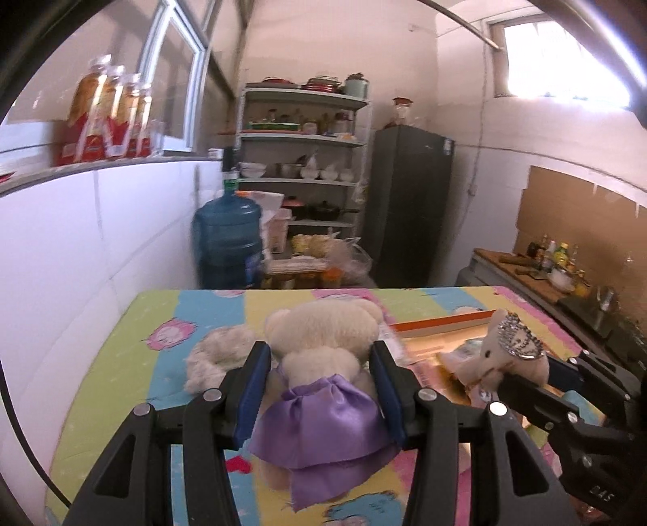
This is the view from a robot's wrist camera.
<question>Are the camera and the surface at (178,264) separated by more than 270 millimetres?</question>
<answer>yes</answer>
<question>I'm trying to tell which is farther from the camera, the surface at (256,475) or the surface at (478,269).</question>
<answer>the surface at (478,269)</answer>
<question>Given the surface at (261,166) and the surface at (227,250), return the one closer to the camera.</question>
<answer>the surface at (227,250)</answer>
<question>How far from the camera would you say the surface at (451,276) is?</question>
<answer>approximately 2062 millimetres</answer>
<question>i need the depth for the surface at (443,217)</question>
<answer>approximately 1908 millimetres</answer>
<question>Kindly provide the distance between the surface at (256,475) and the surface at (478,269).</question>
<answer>approximately 1392 millimetres</answer>
